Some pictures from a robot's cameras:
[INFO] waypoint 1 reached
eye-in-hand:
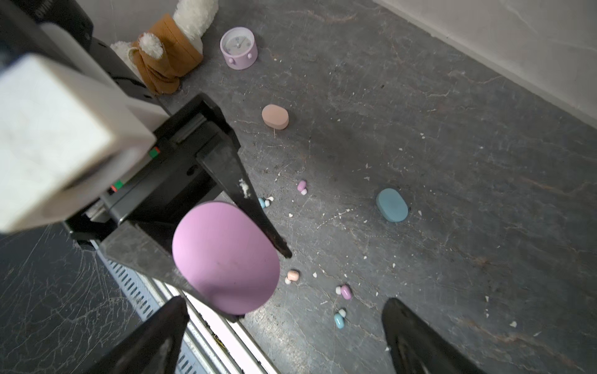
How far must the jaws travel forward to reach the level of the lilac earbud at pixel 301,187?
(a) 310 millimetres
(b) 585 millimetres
(a) 310 millimetres
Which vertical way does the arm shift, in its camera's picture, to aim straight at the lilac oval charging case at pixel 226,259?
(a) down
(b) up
(b) up
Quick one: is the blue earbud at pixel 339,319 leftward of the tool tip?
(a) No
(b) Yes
(a) No
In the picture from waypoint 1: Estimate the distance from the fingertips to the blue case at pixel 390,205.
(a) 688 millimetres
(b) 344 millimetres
(b) 344 millimetres
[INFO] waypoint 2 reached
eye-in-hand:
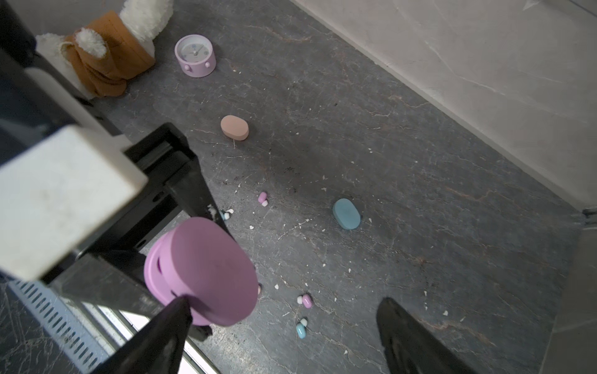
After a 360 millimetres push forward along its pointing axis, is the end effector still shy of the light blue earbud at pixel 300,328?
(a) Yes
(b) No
(b) No
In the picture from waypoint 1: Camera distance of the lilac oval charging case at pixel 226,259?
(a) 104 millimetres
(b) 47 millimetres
(a) 104 millimetres
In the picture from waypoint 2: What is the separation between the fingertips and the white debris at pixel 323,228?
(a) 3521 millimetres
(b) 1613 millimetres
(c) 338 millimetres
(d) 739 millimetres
(c) 338 millimetres
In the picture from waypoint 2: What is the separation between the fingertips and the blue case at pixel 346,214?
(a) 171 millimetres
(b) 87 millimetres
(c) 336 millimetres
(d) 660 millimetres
(c) 336 millimetres
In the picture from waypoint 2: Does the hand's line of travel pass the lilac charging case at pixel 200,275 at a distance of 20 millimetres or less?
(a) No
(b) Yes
(a) No
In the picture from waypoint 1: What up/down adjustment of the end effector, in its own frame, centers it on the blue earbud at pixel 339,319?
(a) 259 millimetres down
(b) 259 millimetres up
(a) 259 millimetres down
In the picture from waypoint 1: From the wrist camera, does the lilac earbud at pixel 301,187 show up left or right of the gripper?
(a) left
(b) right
(b) right
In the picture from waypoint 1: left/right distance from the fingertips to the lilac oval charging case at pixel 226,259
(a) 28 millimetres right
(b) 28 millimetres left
(b) 28 millimetres left
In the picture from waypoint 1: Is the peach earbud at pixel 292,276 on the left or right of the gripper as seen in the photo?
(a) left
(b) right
(b) right
